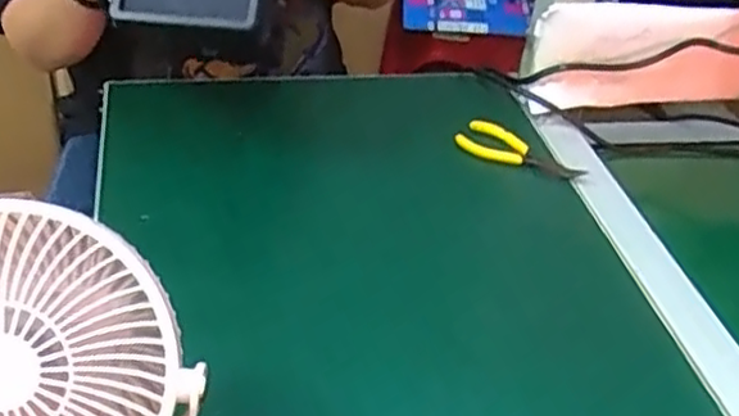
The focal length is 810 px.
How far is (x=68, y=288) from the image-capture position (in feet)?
1.201

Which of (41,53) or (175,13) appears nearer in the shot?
(175,13)

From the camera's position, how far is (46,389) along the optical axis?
36.4cm

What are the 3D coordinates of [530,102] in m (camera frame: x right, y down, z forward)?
(0.156, -0.103, 0.792)

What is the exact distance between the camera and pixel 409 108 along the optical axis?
77.9 centimetres

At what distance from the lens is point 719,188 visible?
880 millimetres

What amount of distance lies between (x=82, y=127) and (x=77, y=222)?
67.9cm

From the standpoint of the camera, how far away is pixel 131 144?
0.705 meters

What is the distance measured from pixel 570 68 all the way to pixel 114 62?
1.710 ft

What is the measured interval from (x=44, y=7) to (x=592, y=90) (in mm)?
546

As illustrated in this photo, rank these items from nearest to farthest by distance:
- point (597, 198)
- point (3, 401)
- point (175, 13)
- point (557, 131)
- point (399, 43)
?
1. point (3, 401)
2. point (175, 13)
3. point (597, 198)
4. point (557, 131)
5. point (399, 43)

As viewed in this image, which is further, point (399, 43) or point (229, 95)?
point (399, 43)

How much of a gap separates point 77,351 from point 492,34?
1291 millimetres

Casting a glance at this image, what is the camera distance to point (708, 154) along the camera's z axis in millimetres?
840

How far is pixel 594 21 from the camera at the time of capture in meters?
0.755

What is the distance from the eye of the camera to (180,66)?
35.41 inches

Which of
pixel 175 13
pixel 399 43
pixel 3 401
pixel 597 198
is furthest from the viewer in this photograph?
pixel 399 43

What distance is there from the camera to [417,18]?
4.946 ft

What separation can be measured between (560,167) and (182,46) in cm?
42.2

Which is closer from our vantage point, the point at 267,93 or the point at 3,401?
the point at 3,401

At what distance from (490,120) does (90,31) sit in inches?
15.32

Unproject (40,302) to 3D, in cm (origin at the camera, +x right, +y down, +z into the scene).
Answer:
(-14.8, 4.2, 36.6)

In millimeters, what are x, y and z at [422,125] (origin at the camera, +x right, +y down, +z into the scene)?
(50, -77, 758)
